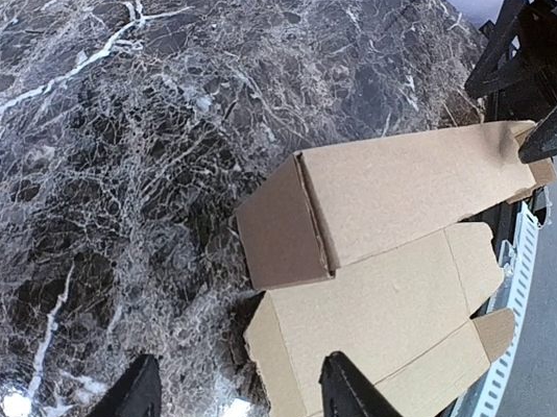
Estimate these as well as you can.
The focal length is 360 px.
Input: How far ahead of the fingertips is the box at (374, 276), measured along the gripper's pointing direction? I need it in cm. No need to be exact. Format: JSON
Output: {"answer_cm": 13}
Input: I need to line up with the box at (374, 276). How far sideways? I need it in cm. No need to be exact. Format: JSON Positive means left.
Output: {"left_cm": -9}
